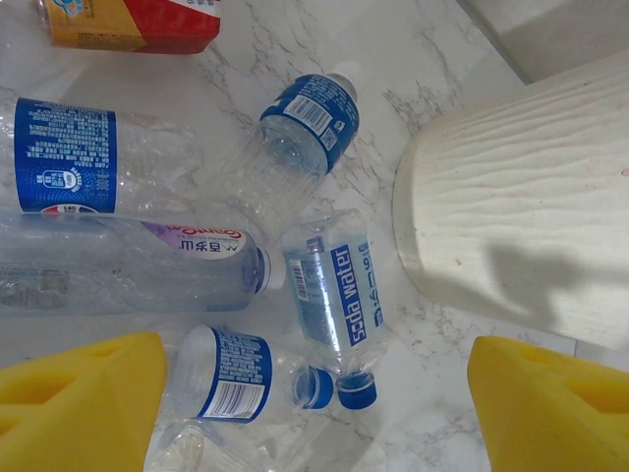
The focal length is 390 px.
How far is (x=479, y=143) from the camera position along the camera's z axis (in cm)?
31.6

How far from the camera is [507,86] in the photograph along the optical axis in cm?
51.8

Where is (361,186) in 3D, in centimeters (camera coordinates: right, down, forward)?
(4.5, -4.5, 36.5)

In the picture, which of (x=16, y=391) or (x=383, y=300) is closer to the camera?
(x=16, y=391)

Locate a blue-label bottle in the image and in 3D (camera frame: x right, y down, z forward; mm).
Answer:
(300, 128), at (-9, -71, 257)

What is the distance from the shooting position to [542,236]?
264mm

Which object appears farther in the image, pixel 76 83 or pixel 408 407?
pixel 408 407

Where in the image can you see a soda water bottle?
(339, 300)

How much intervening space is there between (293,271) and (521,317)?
0.646 ft

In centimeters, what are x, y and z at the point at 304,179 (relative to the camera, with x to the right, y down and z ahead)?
(-0.8, -4.6, 32.7)

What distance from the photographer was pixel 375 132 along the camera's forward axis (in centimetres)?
37.6

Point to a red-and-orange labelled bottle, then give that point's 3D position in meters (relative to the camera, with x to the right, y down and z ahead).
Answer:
[128, 20], at (-0.099, -0.114, 0.203)

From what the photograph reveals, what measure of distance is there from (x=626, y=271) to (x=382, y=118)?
23.8 centimetres

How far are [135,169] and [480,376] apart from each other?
182 millimetres

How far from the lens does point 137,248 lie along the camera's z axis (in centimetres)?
20.9

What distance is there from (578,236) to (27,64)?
1.138ft

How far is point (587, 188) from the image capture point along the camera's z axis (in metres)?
0.237

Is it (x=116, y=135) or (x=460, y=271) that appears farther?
(x=460, y=271)

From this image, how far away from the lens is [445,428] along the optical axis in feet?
1.458

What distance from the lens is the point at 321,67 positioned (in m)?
0.337
